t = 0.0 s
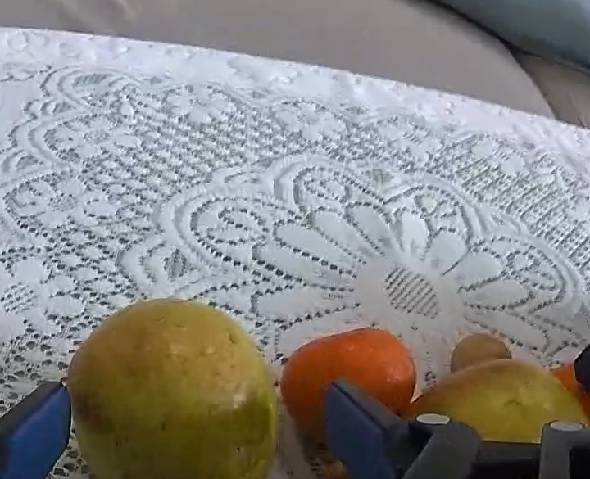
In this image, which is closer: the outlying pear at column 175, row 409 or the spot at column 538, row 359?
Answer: The outlying pear at column 175, row 409
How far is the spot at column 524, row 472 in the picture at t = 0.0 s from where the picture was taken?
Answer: 9.1 centimetres
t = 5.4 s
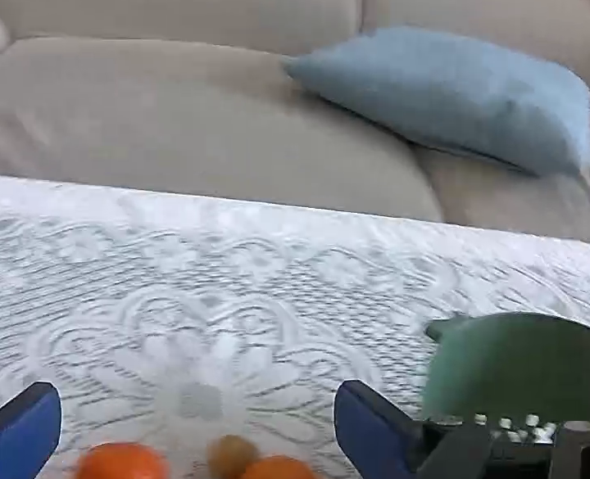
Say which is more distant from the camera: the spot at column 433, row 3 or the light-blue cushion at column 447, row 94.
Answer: The spot at column 433, row 3
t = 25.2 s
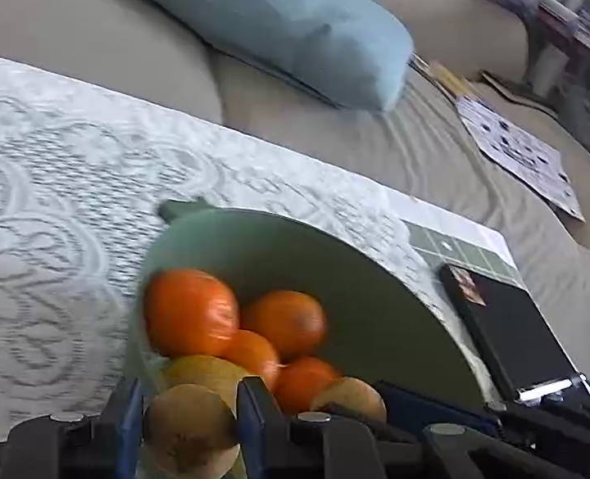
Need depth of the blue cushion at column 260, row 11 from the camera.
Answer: 74.0 centimetres
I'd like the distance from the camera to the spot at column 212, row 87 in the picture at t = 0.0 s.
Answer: 43.4 centimetres
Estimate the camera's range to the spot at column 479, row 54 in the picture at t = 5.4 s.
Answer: 86.0 centimetres
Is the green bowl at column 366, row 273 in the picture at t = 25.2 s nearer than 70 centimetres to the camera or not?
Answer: Yes
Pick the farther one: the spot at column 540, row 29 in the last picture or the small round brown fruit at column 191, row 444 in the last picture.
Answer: The spot at column 540, row 29 in the last picture
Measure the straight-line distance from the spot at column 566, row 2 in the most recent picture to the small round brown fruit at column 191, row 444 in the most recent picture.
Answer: 196.6 centimetres
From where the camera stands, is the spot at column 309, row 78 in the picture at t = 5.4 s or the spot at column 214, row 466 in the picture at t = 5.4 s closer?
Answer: The spot at column 214, row 466 in the picture at t = 5.4 s
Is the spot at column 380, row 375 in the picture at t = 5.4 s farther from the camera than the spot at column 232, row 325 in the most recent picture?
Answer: Yes
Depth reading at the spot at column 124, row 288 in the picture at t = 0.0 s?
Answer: 25.4 centimetres
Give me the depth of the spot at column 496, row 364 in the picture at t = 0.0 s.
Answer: 18.9 centimetres
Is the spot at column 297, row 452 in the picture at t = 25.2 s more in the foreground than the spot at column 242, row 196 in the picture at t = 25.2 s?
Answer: Yes
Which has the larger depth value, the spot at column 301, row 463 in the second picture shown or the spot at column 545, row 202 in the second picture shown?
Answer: The spot at column 545, row 202 in the second picture shown
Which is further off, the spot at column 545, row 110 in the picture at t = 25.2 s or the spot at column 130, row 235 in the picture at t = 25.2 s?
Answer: The spot at column 545, row 110 in the picture at t = 25.2 s
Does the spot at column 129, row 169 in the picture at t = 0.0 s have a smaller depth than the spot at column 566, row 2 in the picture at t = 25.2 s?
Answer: Yes
